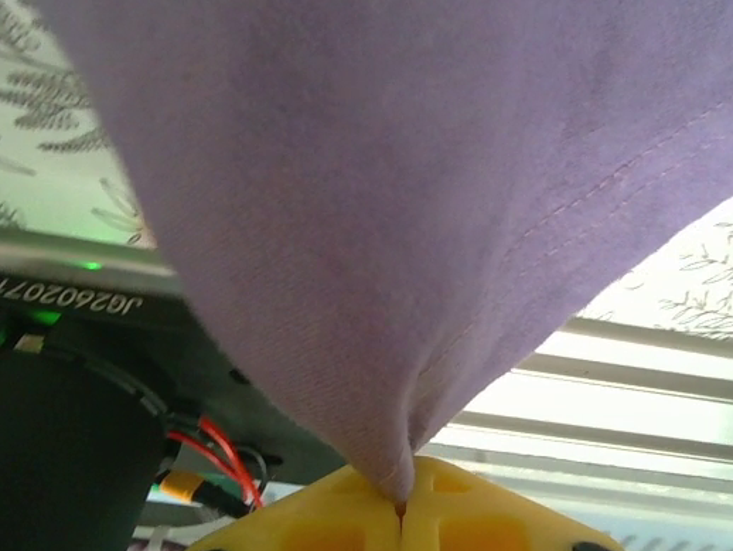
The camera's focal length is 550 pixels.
the spot at pixel (278,527) depth estimate - 69 mm
the spot at pixel (446,480) depth (from camera) - 80 mm
3D dist the spot at pixel (278,527) to the spot at pixel (487,492) - 29 mm
further back: the spot at pixel (443,129) or the spot at pixel (597,337) - The spot at pixel (597,337)
the spot at pixel (597,337) ↔ the spot at pixel (378,70) distance - 91 mm
shallower of the spot at pixel (487,492) and the spot at pixel (378,70) - The spot at pixel (487,492)
the spot at pixel (654,493) observed depth - 192 mm
Euclidean distance the spot at pixel (443,129) to the spot at pixel (654,493) - 164 mm
